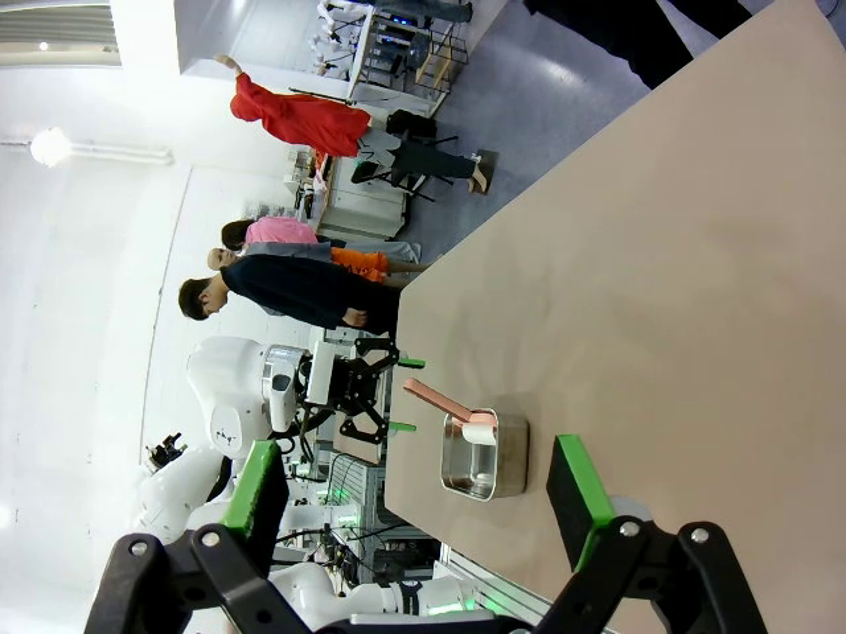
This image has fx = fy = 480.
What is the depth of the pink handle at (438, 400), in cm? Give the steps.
Physical size ~ 10.4 cm
Edge pixels: (406, 382), (470, 418)
Size in the image = sqrt((470 - 406)**2 + (418 - 382)**2) = 73 px
Distance = focal length * physical size / size in the image = 480 * 10.4 / 73 = 68.4 cm
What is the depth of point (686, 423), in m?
0.391
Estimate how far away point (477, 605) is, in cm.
92.6
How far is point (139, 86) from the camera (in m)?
3.334
